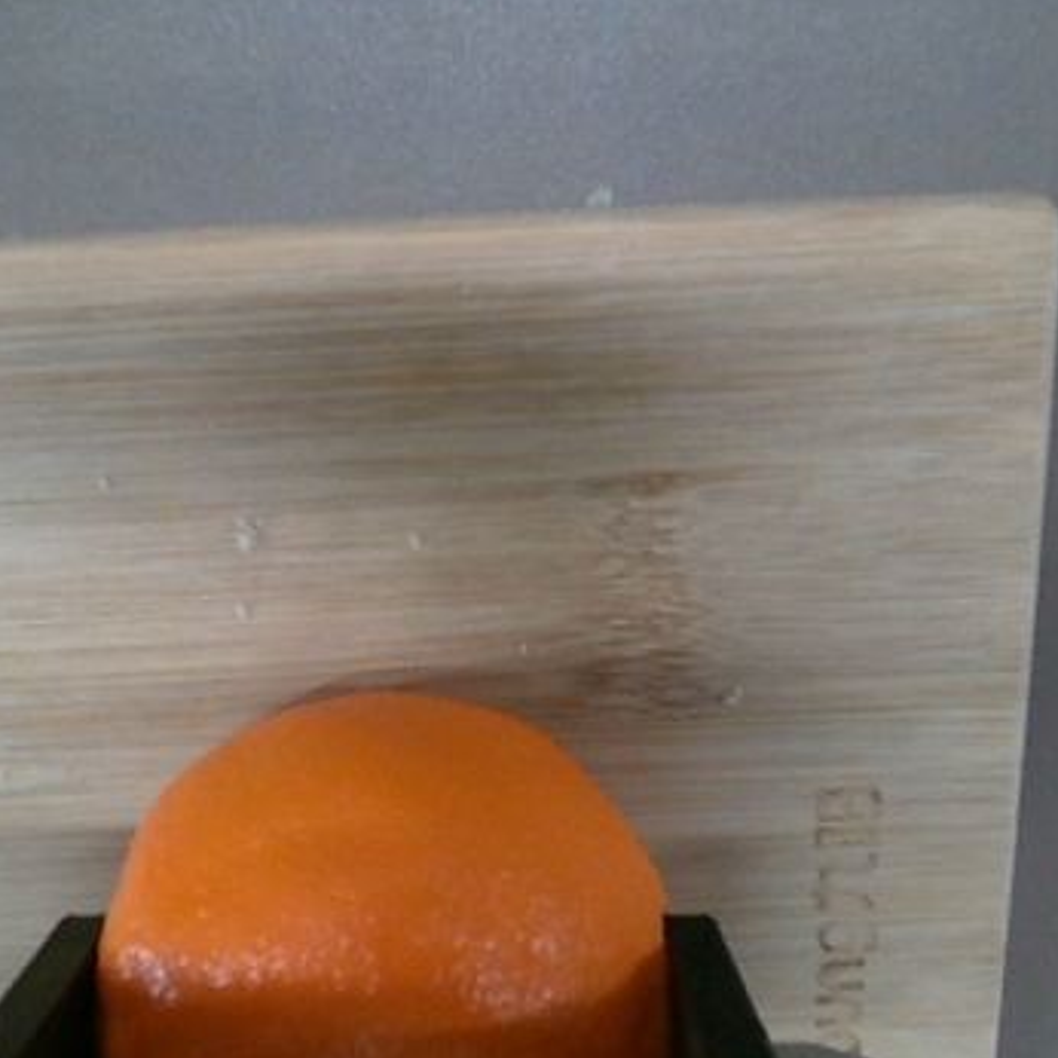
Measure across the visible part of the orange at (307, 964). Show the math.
True size: about 6.4 cm
Opposite edges: (102, 964), (665, 964)
Size in the image = 665 - 102 = 563 px
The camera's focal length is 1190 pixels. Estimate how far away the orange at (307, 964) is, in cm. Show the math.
Distance = focal length * true size / size in the image = 1190 * 6.4 / 563 = 13.5 cm
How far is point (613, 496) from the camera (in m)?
0.162
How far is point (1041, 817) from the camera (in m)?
0.191
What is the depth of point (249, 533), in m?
0.164
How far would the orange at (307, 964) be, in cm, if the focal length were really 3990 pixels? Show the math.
Distance = focal length * true size / size in the image = 3990 * 6.4 / 563 = 45.4 cm
